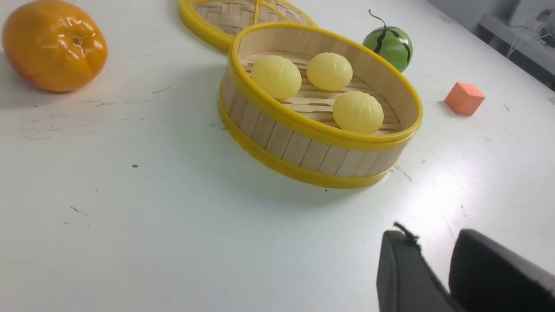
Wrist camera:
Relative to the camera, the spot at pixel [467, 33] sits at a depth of 100.0 centimeters.
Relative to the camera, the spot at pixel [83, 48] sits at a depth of 34.6 centimeters.
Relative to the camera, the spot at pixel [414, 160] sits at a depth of 48.0 centimeters.
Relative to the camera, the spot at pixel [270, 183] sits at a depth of 36.9 centimeters.
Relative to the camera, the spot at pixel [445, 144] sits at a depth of 53.5 centimeters.
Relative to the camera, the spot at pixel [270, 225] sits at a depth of 33.3 centimeters.
